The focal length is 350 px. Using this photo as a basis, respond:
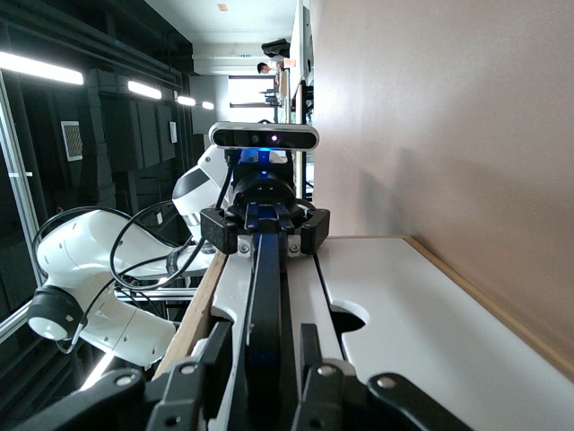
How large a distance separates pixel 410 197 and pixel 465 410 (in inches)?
10.55

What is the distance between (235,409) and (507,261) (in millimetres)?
190

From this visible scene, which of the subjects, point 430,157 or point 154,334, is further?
point 154,334

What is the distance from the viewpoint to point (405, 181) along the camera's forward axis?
39.9 cm

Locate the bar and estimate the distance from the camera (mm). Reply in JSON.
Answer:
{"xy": [266, 286], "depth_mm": 176}

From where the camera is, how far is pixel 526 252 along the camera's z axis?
20.5cm

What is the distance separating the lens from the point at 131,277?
23.97 inches

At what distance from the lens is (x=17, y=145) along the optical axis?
51.54 inches

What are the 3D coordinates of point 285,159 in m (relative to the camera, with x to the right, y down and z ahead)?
(-0.004, -0.066, 0.397)

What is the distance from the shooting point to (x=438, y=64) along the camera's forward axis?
1.029ft

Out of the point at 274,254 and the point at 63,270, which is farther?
the point at 63,270

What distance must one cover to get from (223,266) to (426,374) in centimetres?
18.4

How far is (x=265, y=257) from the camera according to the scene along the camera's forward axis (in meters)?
0.21

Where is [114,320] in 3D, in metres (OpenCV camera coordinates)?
(-0.370, 0.218, 0.729)

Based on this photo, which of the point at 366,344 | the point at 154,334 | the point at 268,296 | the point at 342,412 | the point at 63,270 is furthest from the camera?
the point at 154,334

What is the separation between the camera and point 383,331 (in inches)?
7.82

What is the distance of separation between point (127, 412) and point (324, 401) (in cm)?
5.8

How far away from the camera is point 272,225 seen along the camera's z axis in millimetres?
302
